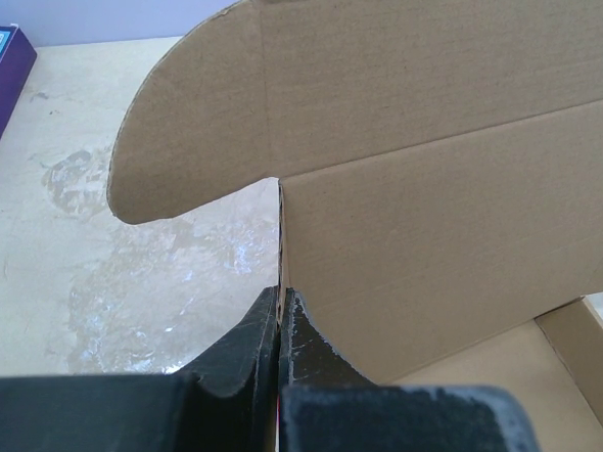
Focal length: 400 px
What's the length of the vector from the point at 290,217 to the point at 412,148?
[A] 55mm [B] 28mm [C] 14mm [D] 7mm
A
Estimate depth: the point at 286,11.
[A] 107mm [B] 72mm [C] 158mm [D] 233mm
A
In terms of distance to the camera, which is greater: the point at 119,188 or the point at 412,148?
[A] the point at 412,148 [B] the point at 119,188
A
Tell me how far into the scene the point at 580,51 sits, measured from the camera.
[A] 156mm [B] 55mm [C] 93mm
A
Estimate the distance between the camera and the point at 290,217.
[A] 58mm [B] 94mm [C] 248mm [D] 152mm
D
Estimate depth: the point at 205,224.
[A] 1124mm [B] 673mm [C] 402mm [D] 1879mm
C
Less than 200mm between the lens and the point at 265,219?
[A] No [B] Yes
A
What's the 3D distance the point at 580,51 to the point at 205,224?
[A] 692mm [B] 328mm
B
